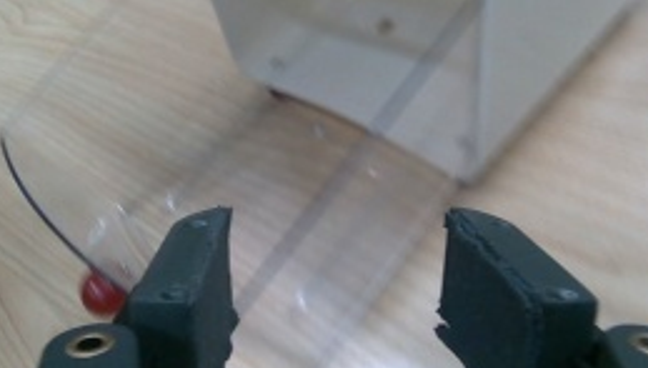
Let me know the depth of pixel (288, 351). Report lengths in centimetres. About 17.4 centimetres.
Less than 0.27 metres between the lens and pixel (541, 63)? Yes.
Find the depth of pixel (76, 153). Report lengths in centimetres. About 26.1 centimetres.
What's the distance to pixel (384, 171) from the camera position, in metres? About 0.216 metres.
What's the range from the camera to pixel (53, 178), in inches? About 9.9 inches.
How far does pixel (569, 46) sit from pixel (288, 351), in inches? About 6.0 inches.
